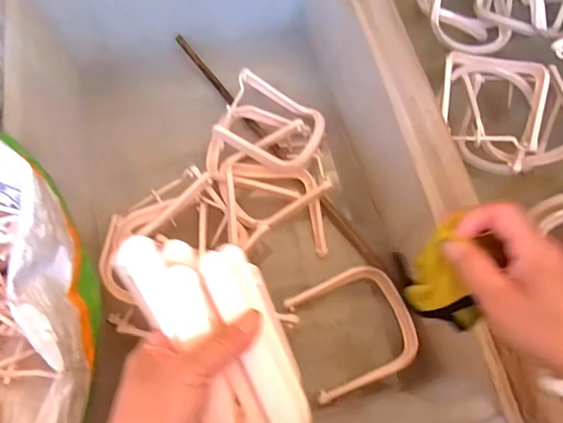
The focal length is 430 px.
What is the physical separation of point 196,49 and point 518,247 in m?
0.846

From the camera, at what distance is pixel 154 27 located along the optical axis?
35.23 inches

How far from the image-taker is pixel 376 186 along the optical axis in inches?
30.42

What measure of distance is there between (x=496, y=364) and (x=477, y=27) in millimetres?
640

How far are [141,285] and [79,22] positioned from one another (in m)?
0.686

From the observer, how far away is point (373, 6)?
2.285 feet

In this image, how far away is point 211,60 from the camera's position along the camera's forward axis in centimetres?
98.4

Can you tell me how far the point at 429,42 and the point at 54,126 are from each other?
0.742 metres

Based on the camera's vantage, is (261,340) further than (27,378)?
No

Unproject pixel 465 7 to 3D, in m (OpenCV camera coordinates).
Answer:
(0.385, -0.425, 0.890)

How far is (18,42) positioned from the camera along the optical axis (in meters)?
0.688

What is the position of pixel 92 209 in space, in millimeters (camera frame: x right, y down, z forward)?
(-351, -3, 810)

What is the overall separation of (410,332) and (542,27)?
60.2cm

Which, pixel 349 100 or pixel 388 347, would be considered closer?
pixel 388 347

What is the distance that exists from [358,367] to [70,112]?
683 millimetres

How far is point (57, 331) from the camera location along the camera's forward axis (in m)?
0.426

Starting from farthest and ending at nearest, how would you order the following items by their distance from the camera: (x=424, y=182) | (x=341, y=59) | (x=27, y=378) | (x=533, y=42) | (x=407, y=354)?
(x=533, y=42)
(x=341, y=59)
(x=407, y=354)
(x=424, y=182)
(x=27, y=378)

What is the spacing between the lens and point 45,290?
44.6 centimetres

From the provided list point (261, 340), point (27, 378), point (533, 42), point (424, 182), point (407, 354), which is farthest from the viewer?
point (533, 42)

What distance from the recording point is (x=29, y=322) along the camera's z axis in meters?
0.411

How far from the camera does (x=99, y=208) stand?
0.830m

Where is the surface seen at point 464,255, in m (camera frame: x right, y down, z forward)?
(0.134, 0.032, 0.313)

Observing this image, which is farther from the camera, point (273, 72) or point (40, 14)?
point (273, 72)
